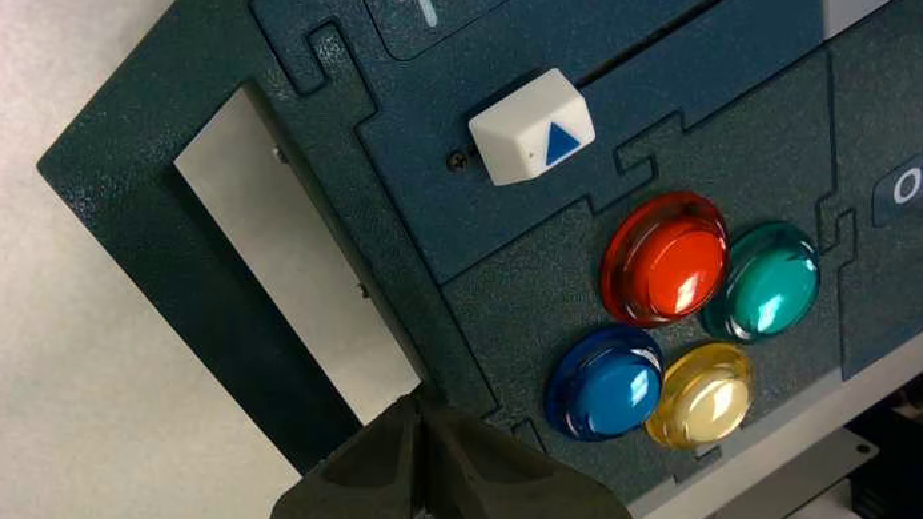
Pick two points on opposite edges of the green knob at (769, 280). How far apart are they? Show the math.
True size ≈ 2.9 cm
Opposite edges: (744, 340), (793, 227)
Apparent size = √((793 − 744)² + (340 − 227)²) = 123 px
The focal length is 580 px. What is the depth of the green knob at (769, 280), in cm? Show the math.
Distance from the camera = focal length × true size ÷ apparent size = 580 × 2.9 ÷ 123 = 13.7 cm
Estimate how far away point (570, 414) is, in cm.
13.6
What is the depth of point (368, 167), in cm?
10.7
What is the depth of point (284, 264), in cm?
19.8
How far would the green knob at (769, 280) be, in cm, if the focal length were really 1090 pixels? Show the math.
Distance from the camera = focal length × true size ÷ apparent size = 1090 × 2.9 ÷ 123 = 25.7 cm
